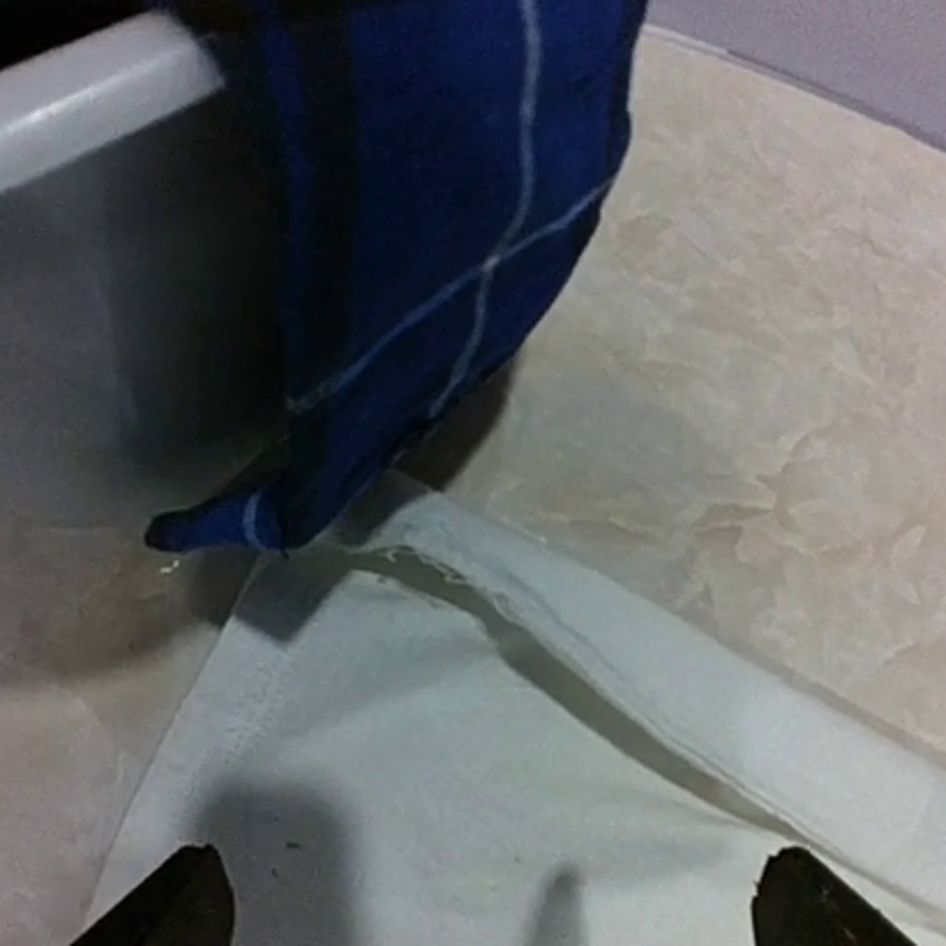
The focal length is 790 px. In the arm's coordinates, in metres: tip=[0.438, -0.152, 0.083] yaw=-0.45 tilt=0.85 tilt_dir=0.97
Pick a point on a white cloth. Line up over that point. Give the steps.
White cloth: at (492, 794)
Where the gripper would land: (431, 860)
Gap right in the image ~ 0.015 m
Gap up in the image ~ 0.016 m
Image right, in the arm's axes = (cos(yaw), sin(yaw)) = (cos(-0.45), sin(-0.45)) = (0.900, -0.435)
Image up, in the arm's axes = (-sin(yaw), cos(yaw)) = (0.435, 0.900)
Move = gap right * image right + gap up * image up = 0.015 * (0.900, -0.435) + 0.016 * (0.435, 0.900) = (0.020, 0.008) m
Goal = tip + move = (0.438, -0.152) + (0.020, 0.008) = (0.458, -0.144) m
Length of the move = sqrt(0.020**2 + 0.008**2) = 0.022 m
Lined up before the move (within 0.02 m)? 0.022 >= 0.02, so no
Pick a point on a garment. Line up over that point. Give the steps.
Garment: at (437, 95)
Where the gripper would land: (431, 860)
Gap right in the image ~ -0.015 m
Gap up in the image ~ 0.082 m
Image right, in the arm's axes = (cos(yaw), sin(yaw)) = (cos(-0.45), sin(-0.45)) = (0.900, -0.435)
Image up, in the arm's axes = (-sin(yaw), cos(yaw)) = (0.435, 0.900)
Move = gap right * image right + gap up * image up = -0.015 * (0.900, -0.435) + 0.082 * (0.435, 0.900) = (0.022, 0.080) m
Goal = tip + move = (0.438, -0.152) + (0.022, 0.080) = (0.460, -0.072) m
Length of the move = sqrt(0.022**2 + 0.080**2) = 0.083 m
Lined up before the move (within 0.02 m)? 0.083 >= 0.02, so no
